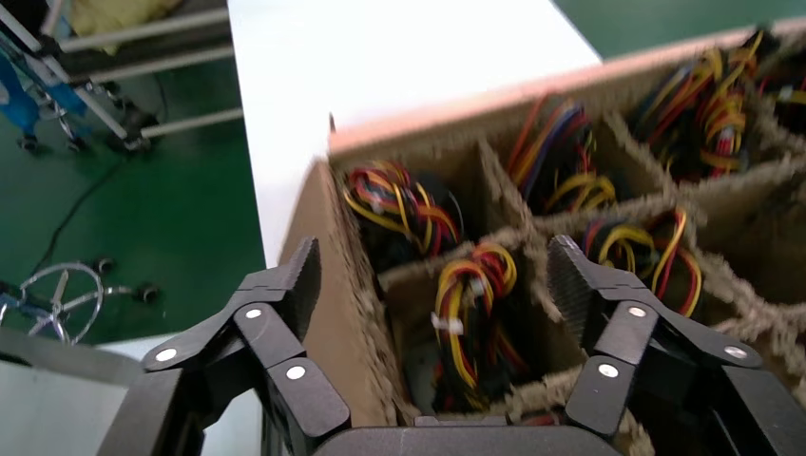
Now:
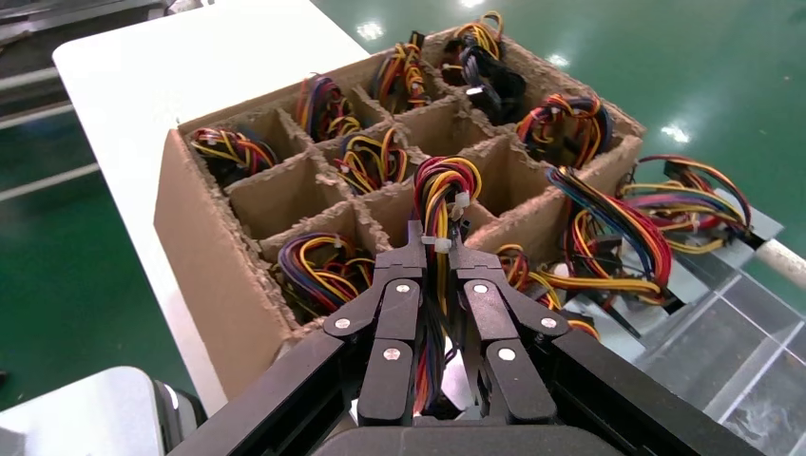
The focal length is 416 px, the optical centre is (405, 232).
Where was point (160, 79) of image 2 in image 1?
[323, 36]
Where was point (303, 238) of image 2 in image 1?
hidden
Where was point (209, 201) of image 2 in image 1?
[355, 325]
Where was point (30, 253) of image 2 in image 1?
[190, 182]
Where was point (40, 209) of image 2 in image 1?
[204, 141]
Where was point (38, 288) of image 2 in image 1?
[191, 216]
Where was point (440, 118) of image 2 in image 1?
[758, 196]
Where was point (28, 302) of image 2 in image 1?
[182, 228]
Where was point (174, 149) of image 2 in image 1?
[318, 197]
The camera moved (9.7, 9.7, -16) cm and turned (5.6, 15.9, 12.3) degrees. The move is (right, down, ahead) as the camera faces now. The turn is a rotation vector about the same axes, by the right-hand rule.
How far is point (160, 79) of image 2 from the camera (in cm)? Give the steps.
Same point in image 1: (323, 36)
Lens distortion: small
With the camera's turn undone = (323, 36) rotated by (-5.6, -15.9, -12.3) degrees = (159, 101)
Shift in y = 101 − 79 = 22 px
Pixels from centre = 101 − 232 = -131 px
Depth = (focal length × move down − pixels from centre × move ahead) / shift = (416 × 9.7 − (-131) × (-16)) / 22 = (4035.2 − 2096) / 22 = 1939.2 / 22 = 88.1 cm
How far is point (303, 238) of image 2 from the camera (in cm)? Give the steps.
Same point in image 1: hidden, so can't triangulate
Depth ≈ 34.0 cm
